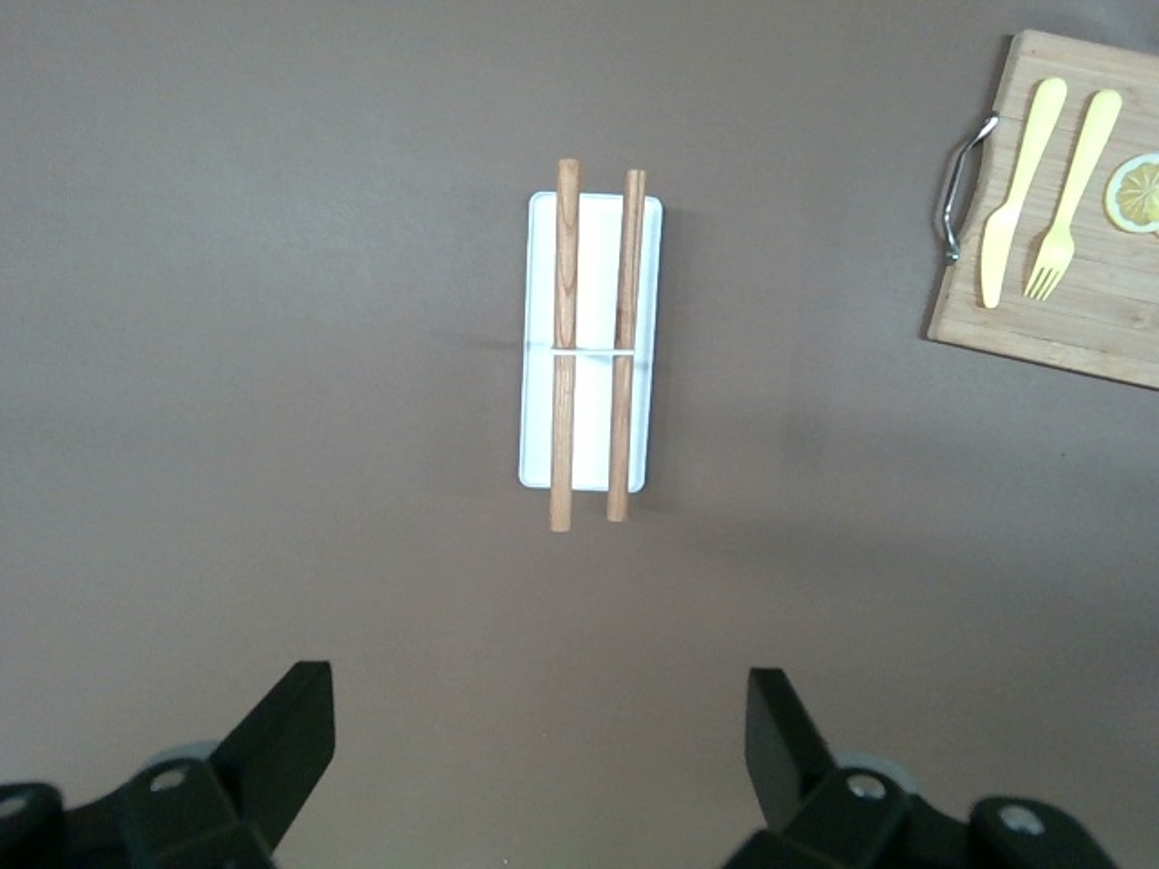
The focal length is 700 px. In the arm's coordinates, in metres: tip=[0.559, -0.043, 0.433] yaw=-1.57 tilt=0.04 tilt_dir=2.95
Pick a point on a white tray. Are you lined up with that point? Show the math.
White tray: pixel (602, 209)
Spot straight below the gripper: (576, 454)
Error right in the image ≈ 0.024 m
Error up in the image ≈ 0.189 m
Image right, in the arm's axes = (cos(yaw), sin(yaw)) = (cos(-1.57), sin(-1.57)) = (0.001, -1.000)
Image up, in the arm's axes = (-sin(yaw), cos(yaw)) = (1.000, 0.001)
Move = error right × image right + error up × image up = 0.024 × (0.001, -1.000) + 0.189 × (1.000, 0.001) = (0.189, -0.024) m
Goal = tip + move = (0.559, -0.043) + (0.189, -0.024) = (0.748, -0.067) m
Length of the move = √(0.189² + (-0.024)²) = 0.191 m
Lined up (within 0.02 m)? 0.191 ≥ 0.02, so no
